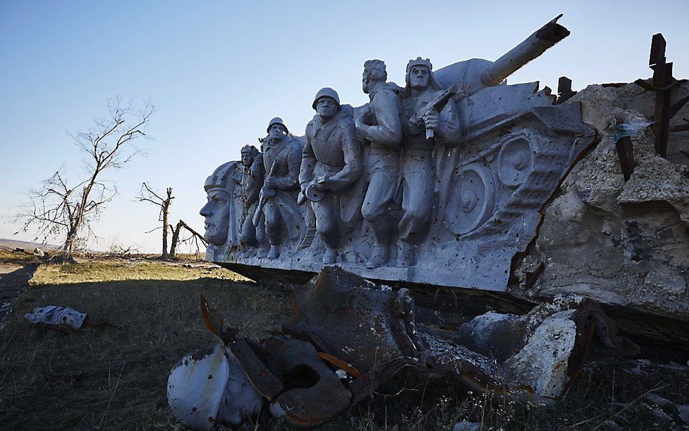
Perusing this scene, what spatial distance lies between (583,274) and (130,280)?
7974 millimetres

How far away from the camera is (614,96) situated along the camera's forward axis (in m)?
3.43

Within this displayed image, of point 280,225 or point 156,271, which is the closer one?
point 280,225

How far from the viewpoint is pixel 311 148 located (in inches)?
233

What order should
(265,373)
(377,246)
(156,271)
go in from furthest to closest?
(156,271), (377,246), (265,373)

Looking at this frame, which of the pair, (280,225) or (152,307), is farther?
(280,225)

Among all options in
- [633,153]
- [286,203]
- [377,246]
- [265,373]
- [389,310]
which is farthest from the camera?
[286,203]

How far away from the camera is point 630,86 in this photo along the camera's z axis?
345 centimetres

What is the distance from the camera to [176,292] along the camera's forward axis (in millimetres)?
6980

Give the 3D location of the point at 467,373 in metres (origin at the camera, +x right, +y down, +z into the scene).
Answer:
(0.55, 0.70, 2.23)

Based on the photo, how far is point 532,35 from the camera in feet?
13.7

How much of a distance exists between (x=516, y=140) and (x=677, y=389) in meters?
2.04

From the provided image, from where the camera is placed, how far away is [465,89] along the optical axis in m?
4.70

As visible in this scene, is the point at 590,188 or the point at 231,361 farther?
the point at 590,188

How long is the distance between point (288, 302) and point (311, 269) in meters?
0.90

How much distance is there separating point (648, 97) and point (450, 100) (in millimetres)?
1550

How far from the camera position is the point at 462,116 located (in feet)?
14.6

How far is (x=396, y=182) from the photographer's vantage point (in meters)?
4.89

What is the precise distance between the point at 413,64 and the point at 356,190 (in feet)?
4.57

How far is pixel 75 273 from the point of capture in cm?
1055

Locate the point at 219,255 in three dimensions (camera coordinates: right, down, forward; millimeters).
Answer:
(-2133, 688, 8586)

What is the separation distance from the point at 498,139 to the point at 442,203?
30.6 inches

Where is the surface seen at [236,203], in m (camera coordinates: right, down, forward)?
(-1.82, -0.21, 8.41)
